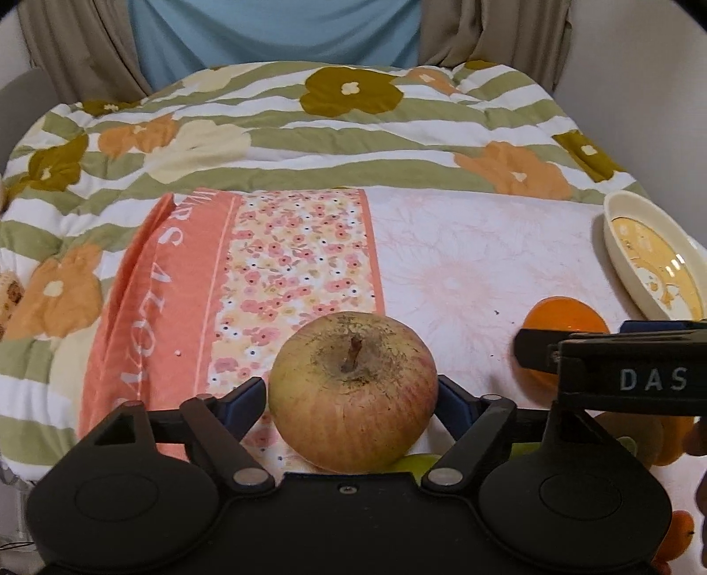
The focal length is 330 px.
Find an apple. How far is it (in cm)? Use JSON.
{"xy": [352, 392], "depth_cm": 11.0}
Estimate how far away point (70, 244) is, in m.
0.503
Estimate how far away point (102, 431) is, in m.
0.070
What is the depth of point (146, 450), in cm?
6.3
